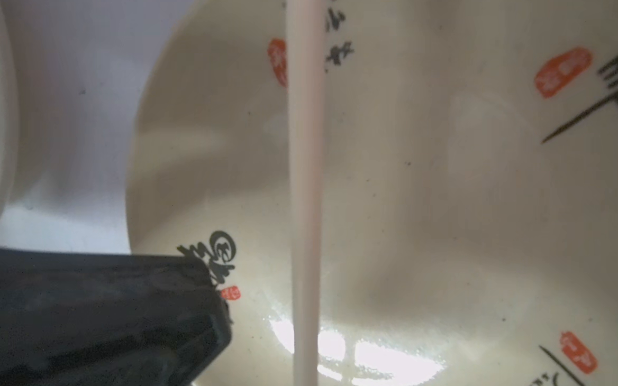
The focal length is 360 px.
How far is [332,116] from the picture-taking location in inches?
4.13

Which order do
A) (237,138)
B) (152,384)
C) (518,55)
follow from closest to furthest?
(152,384), (518,55), (237,138)

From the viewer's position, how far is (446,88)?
9.8 centimetres

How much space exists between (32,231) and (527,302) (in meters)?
0.185

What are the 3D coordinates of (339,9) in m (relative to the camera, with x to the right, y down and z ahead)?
(0.007, -0.042, 0.096)

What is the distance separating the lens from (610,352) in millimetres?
91

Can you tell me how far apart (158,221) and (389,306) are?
81 mm

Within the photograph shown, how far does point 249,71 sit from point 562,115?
0.079 meters

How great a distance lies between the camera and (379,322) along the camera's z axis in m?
0.113

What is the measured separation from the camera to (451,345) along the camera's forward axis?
0.357 feet

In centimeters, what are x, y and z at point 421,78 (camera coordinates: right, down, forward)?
(2.9, -2.7, 9.9)

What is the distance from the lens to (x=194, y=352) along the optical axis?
0.075 metres

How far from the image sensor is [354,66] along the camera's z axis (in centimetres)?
10.1

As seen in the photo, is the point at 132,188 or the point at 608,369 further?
the point at 132,188

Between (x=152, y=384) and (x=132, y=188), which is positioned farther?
(x=132, y=188)

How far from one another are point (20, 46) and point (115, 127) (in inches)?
1.68

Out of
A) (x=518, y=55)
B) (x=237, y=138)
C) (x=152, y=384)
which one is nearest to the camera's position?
(x=152, y=384)

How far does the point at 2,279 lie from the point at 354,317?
93mm

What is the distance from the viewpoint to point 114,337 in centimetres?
6.1

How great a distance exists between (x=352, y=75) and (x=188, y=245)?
73mm

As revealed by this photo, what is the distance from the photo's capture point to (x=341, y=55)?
100 millimetres

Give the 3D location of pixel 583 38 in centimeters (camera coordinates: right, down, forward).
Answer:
(5.8, -3.0, 8.4)
